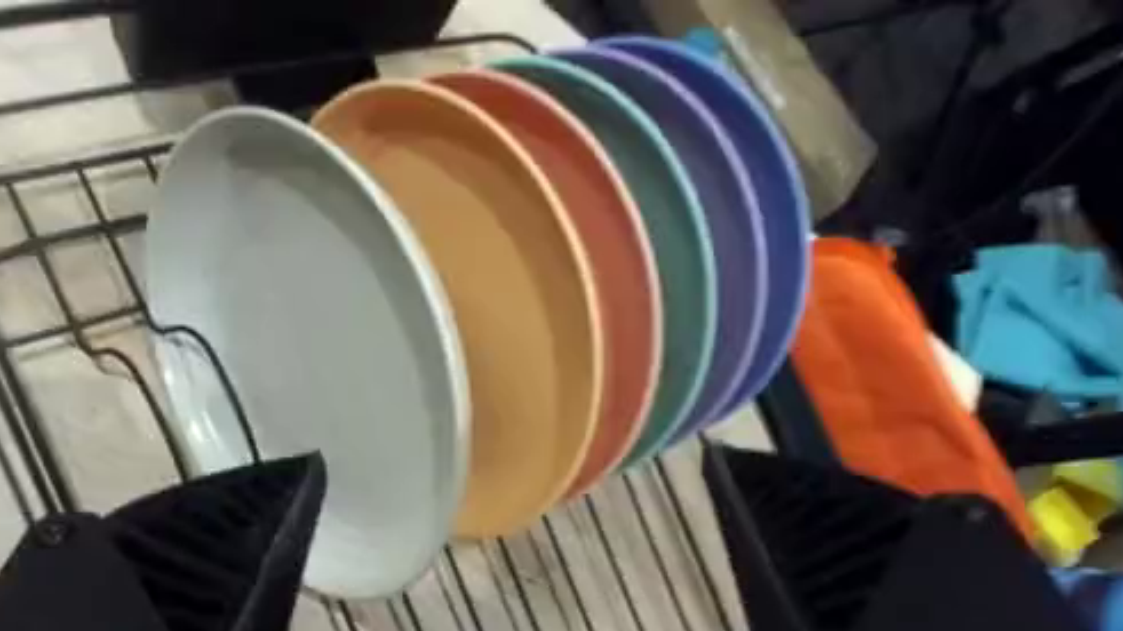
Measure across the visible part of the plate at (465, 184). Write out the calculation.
True size ≈ 15.8 cm
Edges: (412, 84), (558, 500)
Size in pixels = √((558 - 412)² + (500 - 84)²) = 441 px
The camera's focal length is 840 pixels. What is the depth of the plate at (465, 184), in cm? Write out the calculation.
Depth = focal length × true size / size in pixels = 840 × 15.8 / 441 = 30.1 cm
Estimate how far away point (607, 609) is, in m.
0.44
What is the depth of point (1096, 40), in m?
1.92
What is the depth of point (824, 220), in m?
1.91
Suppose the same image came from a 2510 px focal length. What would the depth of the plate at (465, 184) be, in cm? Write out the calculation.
Depth = focal length × true size / size in pixels = 2510 × 15.8 / 441 = 89.9 cm
